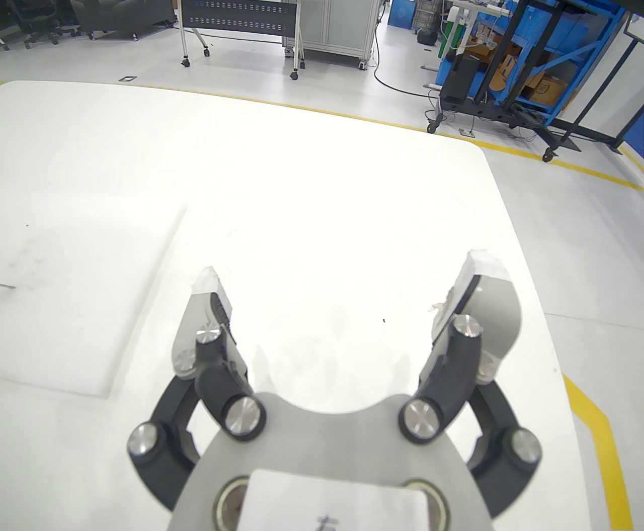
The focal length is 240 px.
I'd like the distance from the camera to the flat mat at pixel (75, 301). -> 19.5 centimetres
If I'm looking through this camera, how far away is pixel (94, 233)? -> 23.6 centimetres
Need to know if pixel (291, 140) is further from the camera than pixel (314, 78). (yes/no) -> no
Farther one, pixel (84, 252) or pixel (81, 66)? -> pixel (81, 66)
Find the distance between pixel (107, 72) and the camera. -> 201.0 centimetres
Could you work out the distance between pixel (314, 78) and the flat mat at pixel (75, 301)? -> 268.0 centimetres
